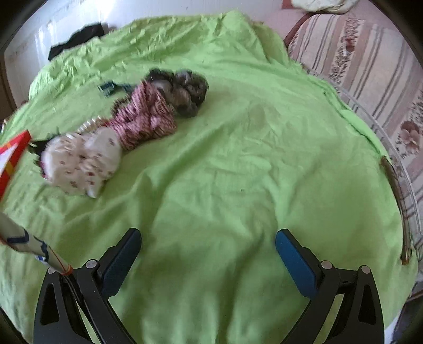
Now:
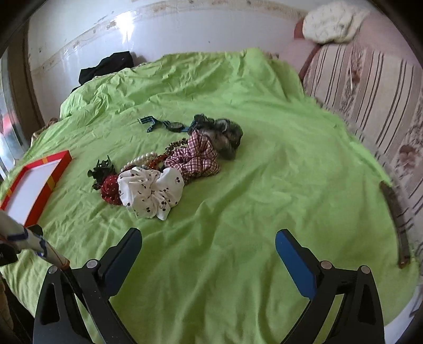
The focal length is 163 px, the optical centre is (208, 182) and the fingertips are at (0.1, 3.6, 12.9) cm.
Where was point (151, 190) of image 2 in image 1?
[81, 159]
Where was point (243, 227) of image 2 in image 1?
[198, 206]
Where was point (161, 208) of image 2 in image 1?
[88, 181]
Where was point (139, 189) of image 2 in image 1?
[63, 158]
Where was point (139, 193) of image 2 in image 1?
[62, 164]
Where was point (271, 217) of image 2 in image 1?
[241, 192]
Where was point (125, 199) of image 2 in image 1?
[48, 173]
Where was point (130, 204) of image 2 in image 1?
[52, 179]
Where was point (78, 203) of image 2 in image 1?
[26, 186]
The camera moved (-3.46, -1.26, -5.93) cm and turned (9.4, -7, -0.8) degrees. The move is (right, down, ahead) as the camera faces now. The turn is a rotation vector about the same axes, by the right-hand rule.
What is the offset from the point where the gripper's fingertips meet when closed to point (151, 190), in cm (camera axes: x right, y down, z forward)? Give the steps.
Match in image 1: (81, 159)
Lens distortion: too large to triangulate
Depth by eye ≈ 18.8 cm
Right of the camera ≈ -6.9 cm
Down from the camera ≈ 1.0 cm
Offset = (right, down, depth) - fingertips = (-6.9, 1.0, 18.8) - (0.1, 3.6, 12.9) = (-7.0, -2.6, 5.9) cm
Between the fingers? no
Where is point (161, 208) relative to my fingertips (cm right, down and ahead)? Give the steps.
Match in image 1: (88, 181)
Lens distortion: too large to triangulate
Depth by eye ≈ 18.2 cm
Right of the camera ≈ -5.5 cm
Down from the camera ≈ 3.0 cm
Offset = (right, down, depth) - fingertips = (-5.5, 3.0, 18.2) - (0.1, 3.6, 12.9) = (-5.6, -0.6, 5.3) cm
Between the fingers? no
